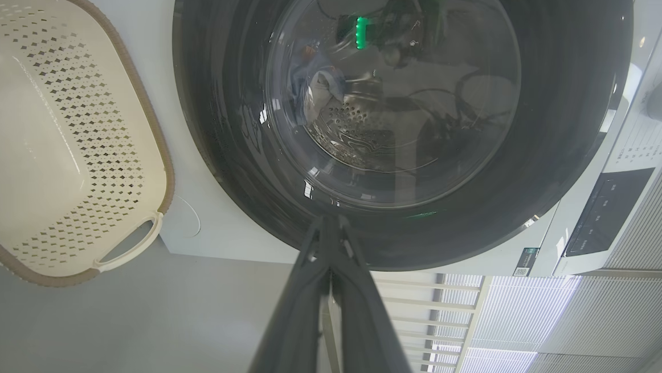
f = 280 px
What's the distance between the surface at (57,232) and the surface at (117,130)?
Options: 7.9 cm | 15.4 cm | 4.1 cm | 29.8 cm
15.4 cm
Range to the surface at (622,80)?
Options: 12.3 cm | 22.8 cm | 6.6 cm
22.8 cm
distance from camera to the surface at (57,232)?
Options: 79.2 cm | 174.3 cm | 36.0 cm | 383.3 cm
36.0 cm
Could you check which is nearer to the camera, the surface at (551,155) or the surface at (503,212)?
Options: the surface at (551,155) | the surface at (503,212)
the surface at (551,155)
Estimate how far from the lens the surface at (117,130) is.
Options: 69.4 cm | 39.0 cm
39.0 cm
Distance from the surface at (503,212) to the surface at (551,155)?
Options: 24.7 cm | 8.2 cm | 14.3 cm
8.2 cm
How much is the distance from the surface at (228,170) to the surface at (622,80)?
Options: 27.2 cm | 41.8 cm
41.8 cm
Is the surface at (228,170) less than 84 cm out from the lens?
Options: No | Yes
Yes
